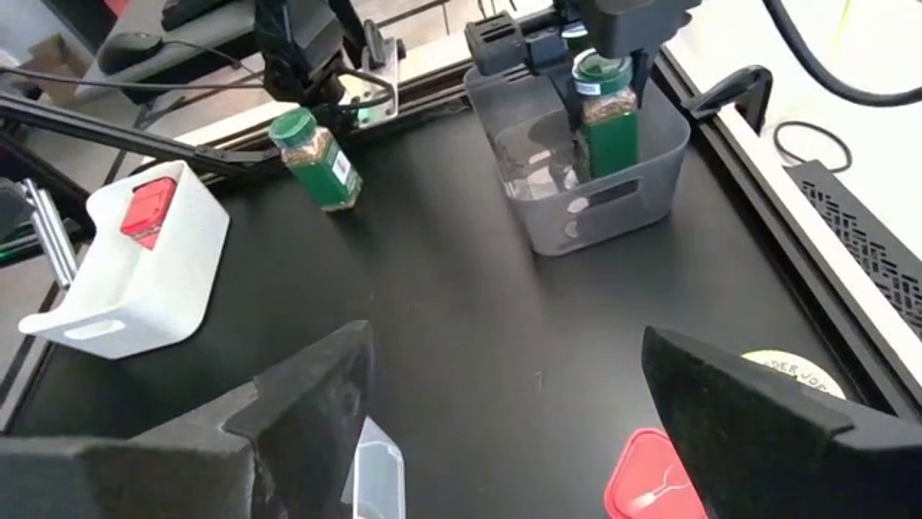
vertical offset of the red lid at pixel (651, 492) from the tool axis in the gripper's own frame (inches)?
down by 4.5
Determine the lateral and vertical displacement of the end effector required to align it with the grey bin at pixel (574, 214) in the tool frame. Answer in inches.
right by 2.8, down by 1.4
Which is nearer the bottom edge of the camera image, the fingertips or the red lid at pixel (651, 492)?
the red lid at pixel (651, 492)
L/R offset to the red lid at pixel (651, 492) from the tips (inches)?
right by 2.9
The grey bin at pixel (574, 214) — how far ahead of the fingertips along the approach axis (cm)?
25.3
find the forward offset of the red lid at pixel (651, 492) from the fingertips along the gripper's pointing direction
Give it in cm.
6.4
